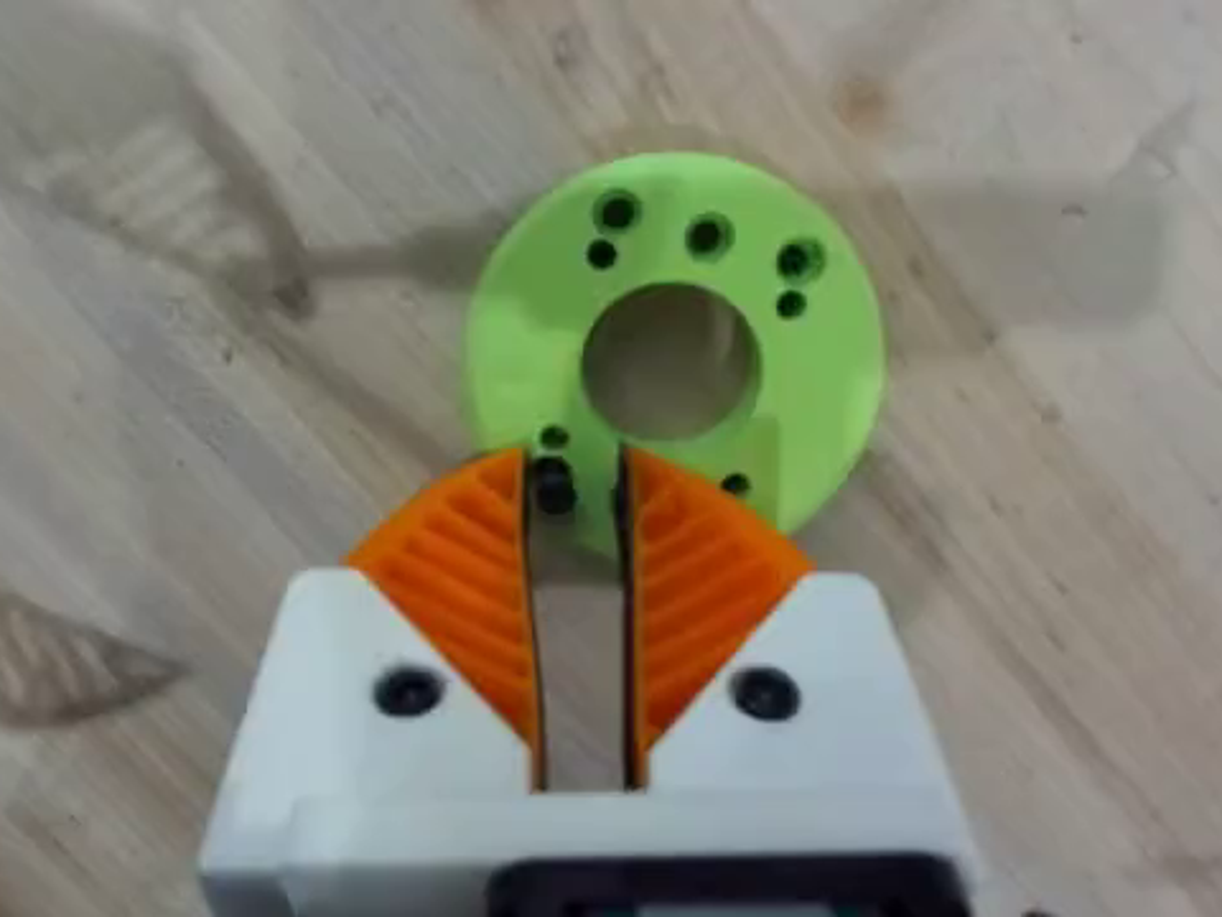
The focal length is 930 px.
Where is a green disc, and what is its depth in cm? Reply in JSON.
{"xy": [612, 238], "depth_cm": 18.6}
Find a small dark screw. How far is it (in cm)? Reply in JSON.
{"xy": [765, 689], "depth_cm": 14.5}
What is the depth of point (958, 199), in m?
0.204
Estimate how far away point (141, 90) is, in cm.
20.7
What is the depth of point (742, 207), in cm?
18.5
